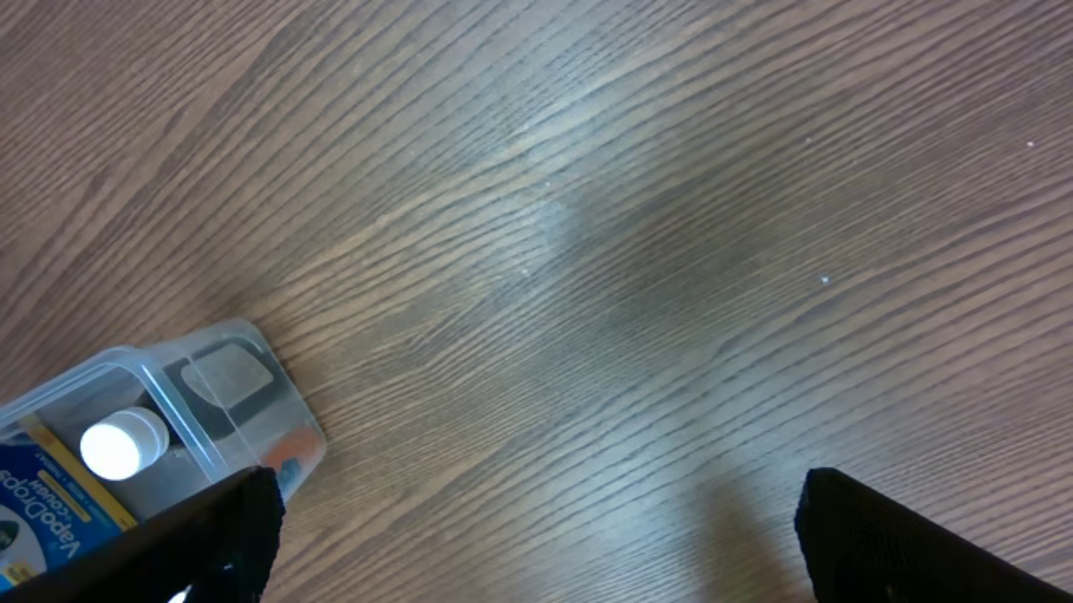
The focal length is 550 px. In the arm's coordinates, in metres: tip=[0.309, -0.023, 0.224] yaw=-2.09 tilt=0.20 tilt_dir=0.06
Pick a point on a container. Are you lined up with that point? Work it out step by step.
Container: pixel (207, 379)
Spot straight below the gripper: (578, 256)
Gap right in the picture: about -0.199 m
Gap up in the picture: about -0.062 m
Picture right, in the arm's axes = (cos(yaw), sin(yaw)) = (cos(-2.09), sin(-2.09)) = (-0.496, -0.868)
Picture up, in the arm's axes = (-sin(yaw), cos(yaw)) = (0.868, -0.496)
Move = gap right * picture right + gap up * picture up = -0.199 * (-0.496, -0.868) + (-0.062) * (0.868, -0.496) = (0.045, 0.203) m
New position = tip + move = (0.309, -0.023) + (0.045, 0.203) = (0.354, 0.180) m
Length of the move = sqrt(0.045^2 + 0.203^2) = 0.208 m
Lined up (within 0.02 m)? 0.208 >= 0.02, so no
